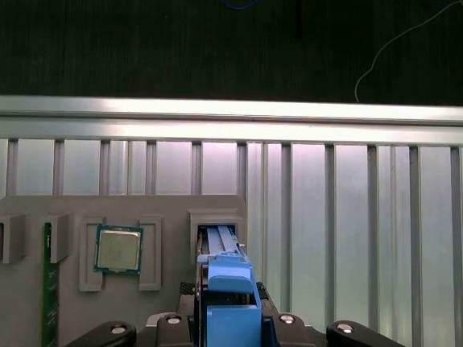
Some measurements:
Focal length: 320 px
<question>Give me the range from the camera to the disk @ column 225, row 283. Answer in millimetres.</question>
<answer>Roughly 125 millimetres.</answer>
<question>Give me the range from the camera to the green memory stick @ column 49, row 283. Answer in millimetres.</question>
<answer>Roughly 245 millimetres.</answer>
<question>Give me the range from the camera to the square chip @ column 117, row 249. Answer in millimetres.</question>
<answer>Roughly 253 millimetres.</answer>
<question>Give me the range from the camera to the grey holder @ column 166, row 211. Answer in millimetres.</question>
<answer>Roughly 269 millimetres.</answer>
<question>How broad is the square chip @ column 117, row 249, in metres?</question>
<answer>Roughly 0.04 metres.</answer>
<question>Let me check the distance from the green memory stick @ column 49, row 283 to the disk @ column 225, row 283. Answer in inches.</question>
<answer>Roughly 7 inches.</answer>
